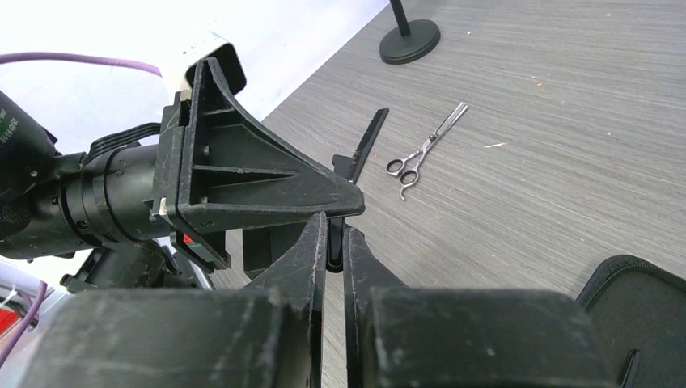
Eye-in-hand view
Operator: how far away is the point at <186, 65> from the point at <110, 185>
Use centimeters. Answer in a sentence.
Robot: The direct distance between the point at <110, 185> and the point at <186, 65> works out to 8.8 cm.
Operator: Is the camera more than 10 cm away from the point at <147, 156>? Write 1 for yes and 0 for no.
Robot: 1
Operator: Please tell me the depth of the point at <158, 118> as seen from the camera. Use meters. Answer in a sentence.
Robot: The point at <158, 118> appears at a camera distance of 0.636 m.
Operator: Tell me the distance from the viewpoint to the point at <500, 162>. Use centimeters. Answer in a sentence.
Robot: Looking through the camera, the point at <500, 162> is about 40.6 cm away.
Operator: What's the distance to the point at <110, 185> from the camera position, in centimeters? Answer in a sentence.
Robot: In this image, the depth of the point at <110, 185> is roughly 18.7 cm.
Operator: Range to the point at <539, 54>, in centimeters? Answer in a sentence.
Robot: Along the camera's viewing axis, the point at <539, 54> is 47.9 cm out.
